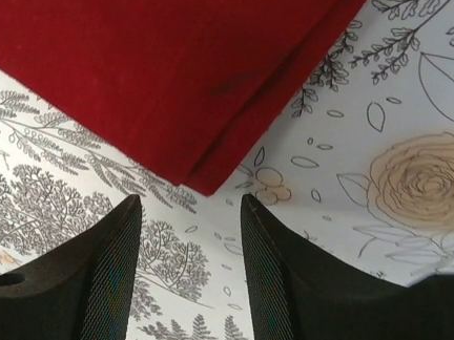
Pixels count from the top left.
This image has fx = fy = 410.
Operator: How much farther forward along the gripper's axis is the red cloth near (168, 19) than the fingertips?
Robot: 23 millimetres.
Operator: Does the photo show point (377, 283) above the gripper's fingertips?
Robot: No.
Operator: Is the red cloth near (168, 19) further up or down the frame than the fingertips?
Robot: Up.
